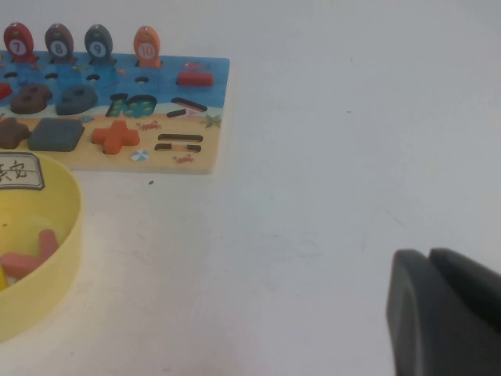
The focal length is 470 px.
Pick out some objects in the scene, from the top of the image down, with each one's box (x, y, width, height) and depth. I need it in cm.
numbered fish piece: [4, 22, 33, 41], 44.5 cm
numbered fish piece: [45, 24, 31, 39], 44.4 cm
numbered fish piece: [85, 24, 31, 41], 44.0 cm
numbered fish piece: [134, 26, 28, 42], 43.6 cm
wooden puzzle board: [0, 52, 229, 121], 37.8 cm
red equals-shaped block: [177, 72, 37, 15], 43.2 cm
brown number block: [10, 84, 42, 30], 40.0 cm
dark gray square block: [28, 118, 57, 34], 36.4 cm
red plus-shaped block: [92, 121, 48, 33], 36.0 cm
yellow bowl: [0, 152, 83, 190], 29.7 cm
pink block: [39, 230, 20, 31], 28.3 cm
pink block: [2, 252, 41, 27], 26.5 cm

